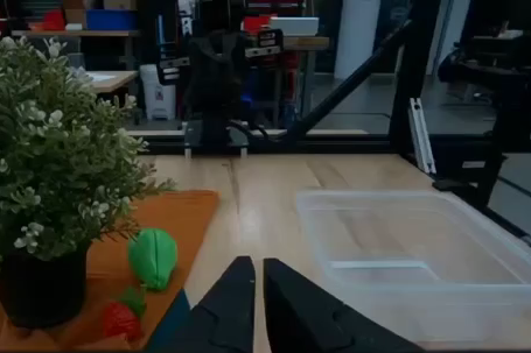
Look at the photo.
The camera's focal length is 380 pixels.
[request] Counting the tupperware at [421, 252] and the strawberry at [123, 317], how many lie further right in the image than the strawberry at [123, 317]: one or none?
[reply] one
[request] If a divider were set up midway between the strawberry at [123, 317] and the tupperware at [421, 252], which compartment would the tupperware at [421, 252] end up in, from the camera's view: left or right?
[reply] right
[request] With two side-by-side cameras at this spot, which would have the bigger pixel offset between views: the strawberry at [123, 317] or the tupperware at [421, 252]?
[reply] the strawberry
